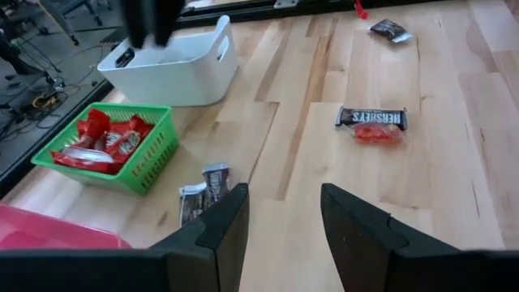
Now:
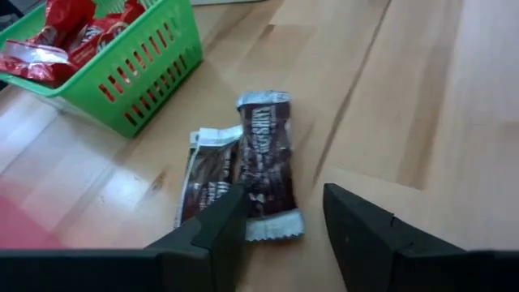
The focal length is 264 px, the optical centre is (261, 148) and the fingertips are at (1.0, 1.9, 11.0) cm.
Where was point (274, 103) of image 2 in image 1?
[221, 169]
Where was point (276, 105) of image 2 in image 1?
[222, 170]
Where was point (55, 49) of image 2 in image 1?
[100, 152]
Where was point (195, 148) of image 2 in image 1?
[183, 196]
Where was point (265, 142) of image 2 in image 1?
[217, 189]
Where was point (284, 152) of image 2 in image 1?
[226, 192]
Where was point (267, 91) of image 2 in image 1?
[217, 163]
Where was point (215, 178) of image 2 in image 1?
[195, 208]
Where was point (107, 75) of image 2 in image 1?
[135, 164]
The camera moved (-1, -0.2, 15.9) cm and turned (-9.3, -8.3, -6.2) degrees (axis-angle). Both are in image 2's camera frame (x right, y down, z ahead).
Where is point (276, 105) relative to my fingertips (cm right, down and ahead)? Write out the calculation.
In image 1: (222, 170)
Lens distortion: small, but the point shifts too little to triangulate reliably
Depth ≈ 14.4 cm
Right of the camera = (x − centre x) × depth / focal length = (276 − 261) × 14.4 / 264 = 0.8 cm
Down from the camera = (y − centre y) × depth / focal length = (105 − 148) × 14.4 / 264 = -2.3 cm
From the fingertips = (right, down, depth) − fingertips = (0.8, -2.3, 14.4) − (1.0, 1.9, 11.0) = (-0.2, -4.2, 3.4) cm
Between the fingers? no
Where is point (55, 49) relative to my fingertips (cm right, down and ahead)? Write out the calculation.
In image 1: (100, 152)
Lens distortion: small
Corrected for the turn = (100, 152) rotated by (9.3, 8.3, 6.2) degrees = (149, 96)
Disparity in x = 149 − 55 = 94 px
Pixels from centre = 149 − 261 = -112 px
Depth = (focal length × move right − pixels from centre × move ahead) / disparity = (264 × (-1) − (-112) × 15.9) / 94 = (-264 − (-1780.8)) / 94 = 1516.8 / 94 = 16.1 cm
Right of the camera ≈ -12.8 cm
Down from the camera ≈ -6.1 cm
From the fingertips = (right, down, depth) − fingertips = (-12.8, -6.1, 16.1) − (1.0, 1.9, 11.0) = (-13.8, -8.0, 5.1) cm
Between the fingers? no
